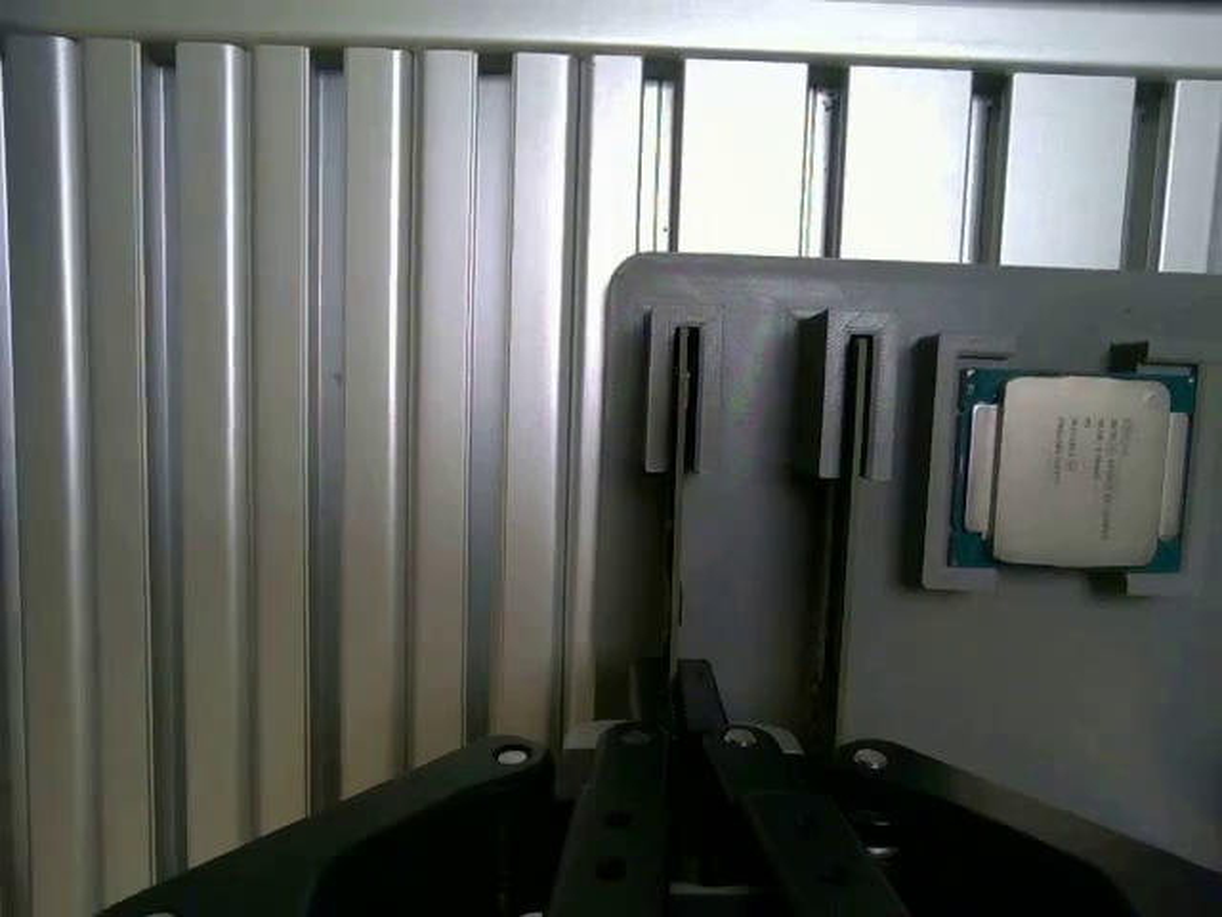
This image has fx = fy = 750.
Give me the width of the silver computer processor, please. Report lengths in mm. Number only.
37
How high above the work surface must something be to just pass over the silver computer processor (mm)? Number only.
21
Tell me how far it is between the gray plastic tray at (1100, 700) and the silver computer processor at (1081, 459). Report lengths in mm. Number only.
64
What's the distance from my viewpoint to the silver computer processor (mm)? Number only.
165
